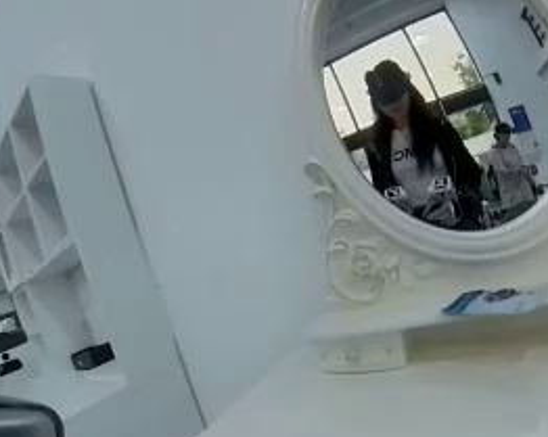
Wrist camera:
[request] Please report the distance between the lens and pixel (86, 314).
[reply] ~1350mm.
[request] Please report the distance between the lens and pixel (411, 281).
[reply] ~607mm.
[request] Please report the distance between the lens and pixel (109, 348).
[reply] ~1194mm.
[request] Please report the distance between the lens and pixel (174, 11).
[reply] ~886mm.
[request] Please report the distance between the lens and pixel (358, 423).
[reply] ~391mm.
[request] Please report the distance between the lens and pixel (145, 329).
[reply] ~949mm.
